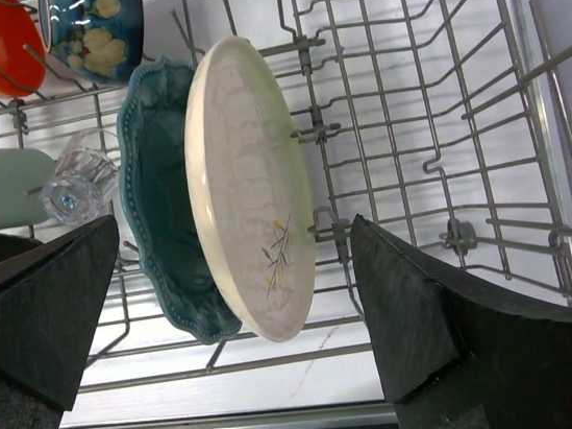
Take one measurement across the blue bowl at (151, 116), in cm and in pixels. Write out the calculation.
Real size ≈ 17.3 cm
Edges: (144, 65), (195, 336)
Size in pixels = √((195 - 144)² + (336 - 65)²) = 276 px
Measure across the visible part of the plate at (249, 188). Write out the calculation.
Real size ≈ 18.6 cm
Edges: (219, 41), (279, 340)
Size in pixels = √((279 - 219)² + (340 - 41)²) = 305 px
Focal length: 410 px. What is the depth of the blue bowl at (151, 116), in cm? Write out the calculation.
Distance = focal length · real size / size in pixels = 410 · 17.3 / 276 = 25.7 cm
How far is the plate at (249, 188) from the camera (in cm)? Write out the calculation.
Distance = focal length · real size / size in pixels = 410 · 18.6 / 305 = 25.0 cm
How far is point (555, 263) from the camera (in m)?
0.383
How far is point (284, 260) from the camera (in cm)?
28.5
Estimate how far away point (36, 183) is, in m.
0.368
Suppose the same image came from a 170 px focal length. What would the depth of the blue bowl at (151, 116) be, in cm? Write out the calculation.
Distance = focal length · real size / size in pixels = 170 · 17.3 / 276 = 10.7 cm
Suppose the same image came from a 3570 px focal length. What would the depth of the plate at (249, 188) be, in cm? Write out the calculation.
Distance = focal length · real size / size in pixels = 3570 · 18.6 / 305 = 217.7 cm
